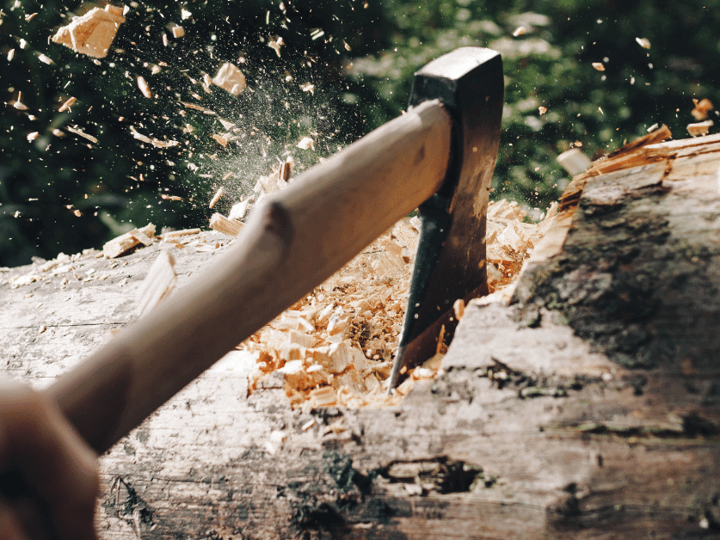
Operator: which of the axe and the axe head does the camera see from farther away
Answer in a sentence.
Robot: I think the axe head.
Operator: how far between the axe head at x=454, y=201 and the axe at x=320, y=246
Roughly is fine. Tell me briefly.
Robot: About 0.09m.
